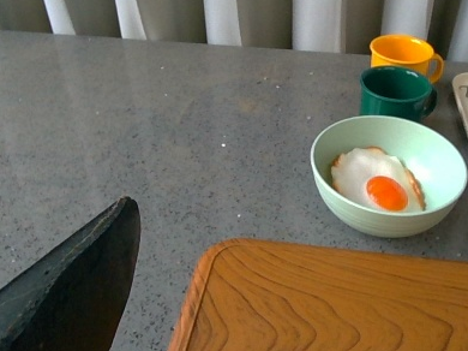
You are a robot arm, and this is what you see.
In the wrist camera image, what side-to-side and up-down translation aligns the tool tip with the wooden board seen at (281, 317)?
Left 11 mm, down 213 mm
Forward distance along the tool axis, fingertips to the wooden board seen at (281, 317)?
135 mm
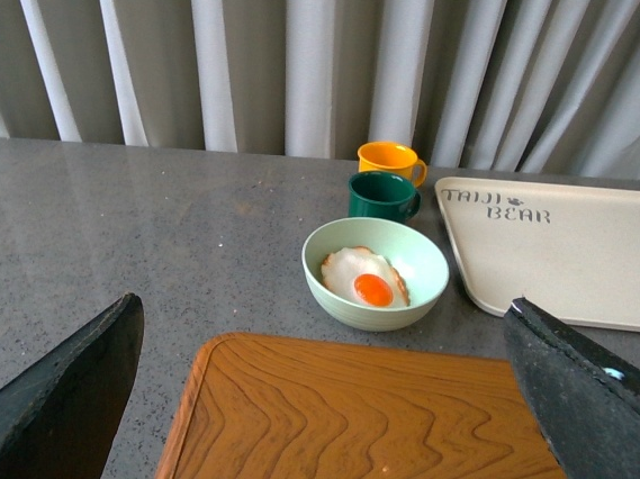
In the wrist camera image, what side-to-side and up-down translation aligns the tool tip with the wooden board seen at (276, 406)?
Left 11 mm, down 213 mm
Forward distance along the tool axis, fingertips to the wooden board seen at (276, 406)?
135 mm
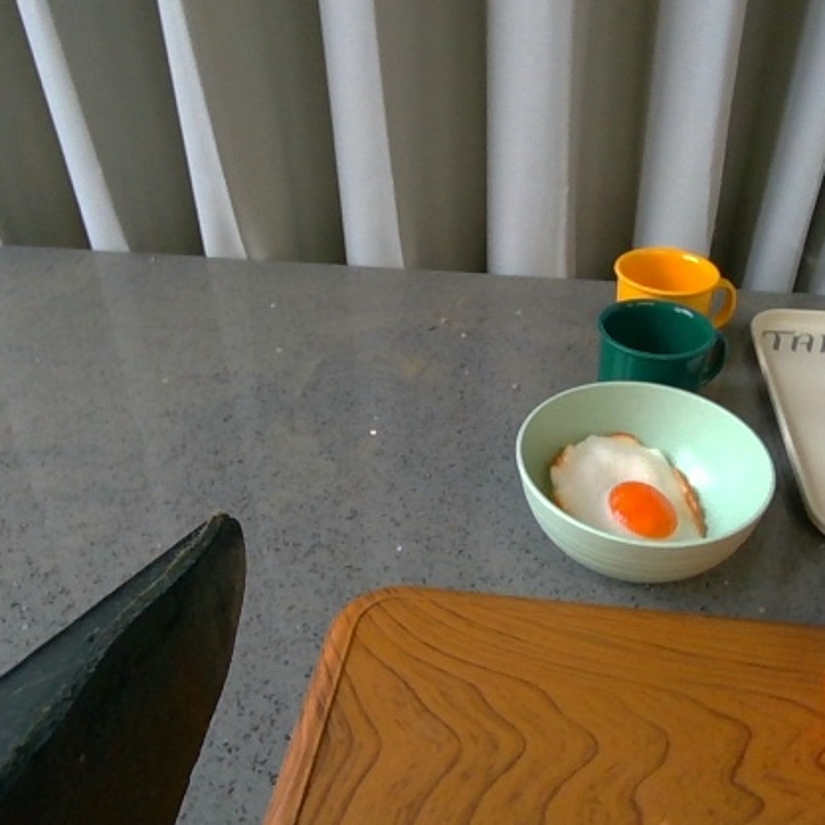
In the wrist camera image, what side-to-side and up-down translation aligns the tool tip with the wooden board seen at (469, 713)?
Left 14 mm, down 213 mm
Forward distance along the tool axis, fingertips to the wooden board seen at (469, 713)?
135 mm
